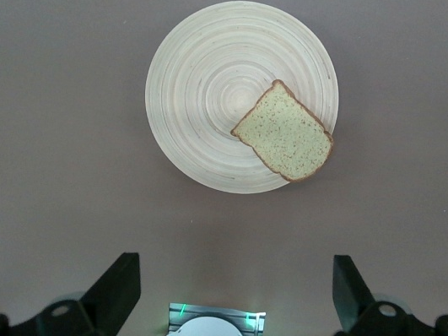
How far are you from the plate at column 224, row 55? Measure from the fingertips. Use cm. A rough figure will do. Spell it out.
Forty centimetres
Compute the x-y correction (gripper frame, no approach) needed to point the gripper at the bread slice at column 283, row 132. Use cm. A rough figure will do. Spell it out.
Right: five centimetres, up: four centimetres
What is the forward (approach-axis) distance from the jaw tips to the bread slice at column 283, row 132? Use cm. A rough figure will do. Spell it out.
Thirty-five centimetres
